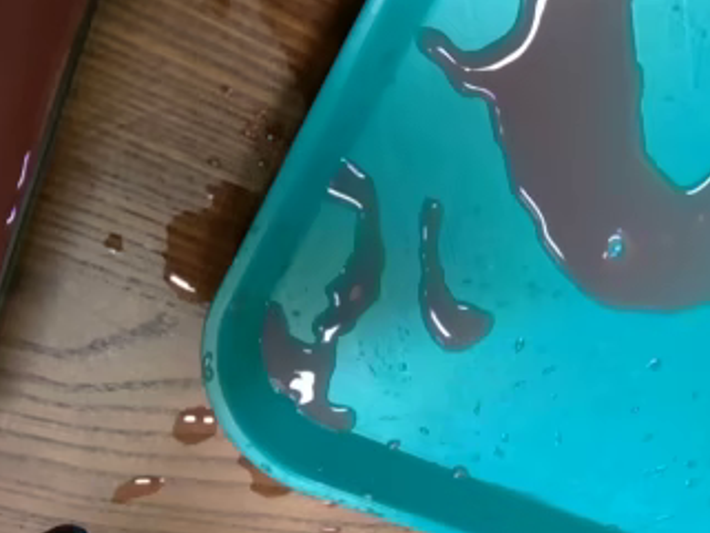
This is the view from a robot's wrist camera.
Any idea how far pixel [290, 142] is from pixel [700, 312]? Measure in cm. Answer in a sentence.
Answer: The distance from pixel [290, 142] to pixel [700, 312] is 13 centimeters.
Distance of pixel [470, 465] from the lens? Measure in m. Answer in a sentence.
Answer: Pixel [470, 465] sits 0.22 meters from the camera.
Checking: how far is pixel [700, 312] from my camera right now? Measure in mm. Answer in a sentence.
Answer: The estimated depth of pixel [700, 312] from the camera is 200 millimeters.
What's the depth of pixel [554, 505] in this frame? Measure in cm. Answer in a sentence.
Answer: The camera sees pixel [554, 505] at a depth of 23 centimeters.
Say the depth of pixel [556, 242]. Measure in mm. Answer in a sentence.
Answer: In this image, the depth of pixel [556, 242] is roughly 189 millimeters.
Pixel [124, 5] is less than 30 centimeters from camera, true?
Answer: yes
